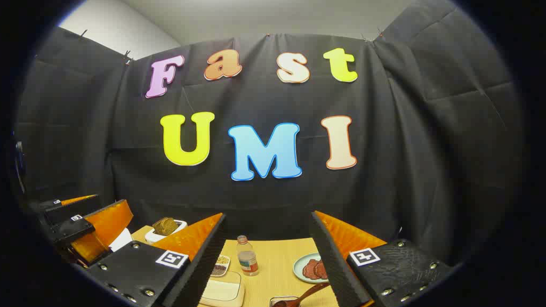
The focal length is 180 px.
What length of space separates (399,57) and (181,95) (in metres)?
1.35

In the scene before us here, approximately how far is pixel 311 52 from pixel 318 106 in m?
0.44

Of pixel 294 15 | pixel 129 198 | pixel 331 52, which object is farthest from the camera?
pixel 294 15

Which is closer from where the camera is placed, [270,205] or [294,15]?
[270,205]

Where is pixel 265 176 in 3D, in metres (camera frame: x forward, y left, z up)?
(0.840, 0.038, -0.131)

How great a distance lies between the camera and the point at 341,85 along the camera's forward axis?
0.87 meters

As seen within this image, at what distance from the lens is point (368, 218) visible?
2.559 ft

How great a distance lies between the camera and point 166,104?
0.82m

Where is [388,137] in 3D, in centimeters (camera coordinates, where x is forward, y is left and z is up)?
(78.1, -63.6, 8.5)

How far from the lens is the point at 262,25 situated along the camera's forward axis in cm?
163.6

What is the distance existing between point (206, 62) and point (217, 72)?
5.39 inches

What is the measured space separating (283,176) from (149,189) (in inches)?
30.41

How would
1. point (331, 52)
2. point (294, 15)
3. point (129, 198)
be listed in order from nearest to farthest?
point (129, 198) → point (331, 52) → point (294, 15)

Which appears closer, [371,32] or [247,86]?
[247,86]

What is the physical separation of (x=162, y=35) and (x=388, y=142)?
2.86m

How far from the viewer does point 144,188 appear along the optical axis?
77.6 centimetres

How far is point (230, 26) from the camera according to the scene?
1.62m

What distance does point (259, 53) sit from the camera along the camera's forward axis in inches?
34.72

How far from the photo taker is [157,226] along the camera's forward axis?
48.9 cm

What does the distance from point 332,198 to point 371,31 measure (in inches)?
98.72

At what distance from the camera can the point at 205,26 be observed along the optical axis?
153.6 centimetres

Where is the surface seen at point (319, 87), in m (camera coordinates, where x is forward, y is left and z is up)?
(0.869, -0.262, 0.413)
